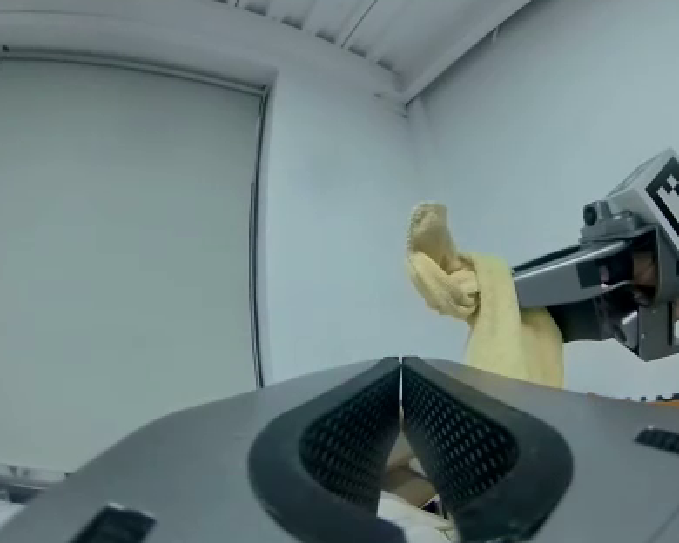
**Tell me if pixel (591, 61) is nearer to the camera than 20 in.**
nope

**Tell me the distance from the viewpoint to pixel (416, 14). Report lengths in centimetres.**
118.5 cm

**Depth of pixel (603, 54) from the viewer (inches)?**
22.8 in

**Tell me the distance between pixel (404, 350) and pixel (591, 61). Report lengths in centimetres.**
182.9 cm

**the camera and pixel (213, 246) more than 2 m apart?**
nope

